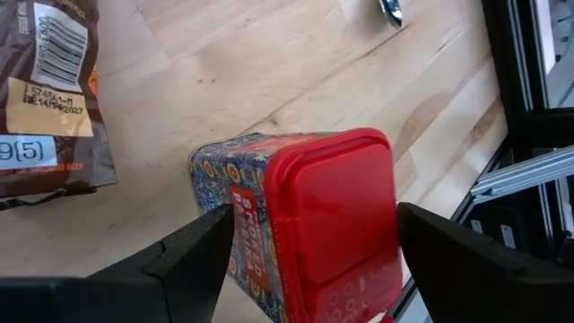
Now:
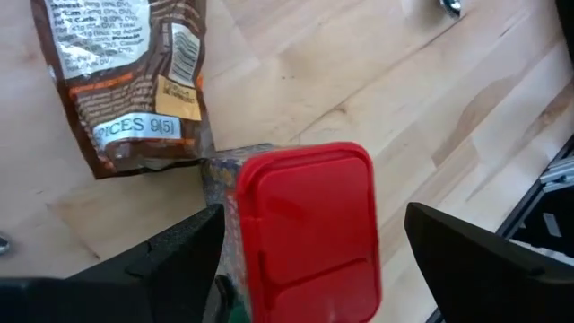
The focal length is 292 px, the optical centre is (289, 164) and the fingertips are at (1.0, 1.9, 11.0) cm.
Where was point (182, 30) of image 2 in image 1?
[53, 13]
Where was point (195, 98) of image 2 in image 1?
[84, 106]
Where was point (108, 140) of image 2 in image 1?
out of view
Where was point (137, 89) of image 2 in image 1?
out of view
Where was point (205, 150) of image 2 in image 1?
[100, 175]
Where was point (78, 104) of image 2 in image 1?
out of view
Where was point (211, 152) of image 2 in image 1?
[111, 177]
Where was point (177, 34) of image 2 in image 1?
[43, 19]
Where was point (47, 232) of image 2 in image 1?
out of view
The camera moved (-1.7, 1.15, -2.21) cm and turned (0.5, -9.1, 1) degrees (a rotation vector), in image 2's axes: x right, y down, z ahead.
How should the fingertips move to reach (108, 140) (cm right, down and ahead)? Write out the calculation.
Same point in image 1: out of view, so can't triangulate
Depth by eye ≈ 10.5 cm
Right of the camera = (x - centre x) × depth / focal length = (108 - 289) × 10.5 / 292 = -6.5 cm
Down from the camera = (y - centre y) × depth / focal length = (140 - 164) × 10.5 / 292 = -0.9 cm
From the fingertips = (right, down, depth) - fingertips = (-6.5, -0.9, 10.5) - (1.0, 1.9, 11.0) = (-7.5, -2.8, -0.5) cm
Between the fingers? no
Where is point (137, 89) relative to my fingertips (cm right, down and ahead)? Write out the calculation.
Same point in image 1: out of view, so can't triangulate
Depth by eye ≈ 10.9 cm
Right of the camera = (x - centre x) × depth / focal length = (137 - 289) × 10.9 / 292 = -5.7 cm
Down from the camera = (y - centre y) × depth / focal length = (89 - 164) × 10.9 / 292 = -2.8 cm
From the fingertips = (right, down, depth) - fingertips = (-5.7, -2.8, 10.9) - (1.0, 1.9, 11.0) = (-6.7, -4.7, -0.1) cm
Between the fingers? no
